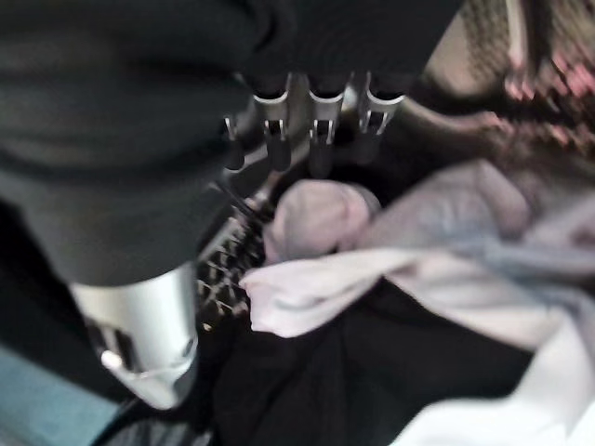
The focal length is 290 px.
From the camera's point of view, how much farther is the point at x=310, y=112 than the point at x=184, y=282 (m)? 0.02
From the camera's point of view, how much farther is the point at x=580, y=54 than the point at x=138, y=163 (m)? 0.10
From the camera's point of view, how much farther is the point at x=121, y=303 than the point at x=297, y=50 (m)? 0.03
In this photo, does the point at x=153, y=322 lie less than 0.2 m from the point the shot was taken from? yes
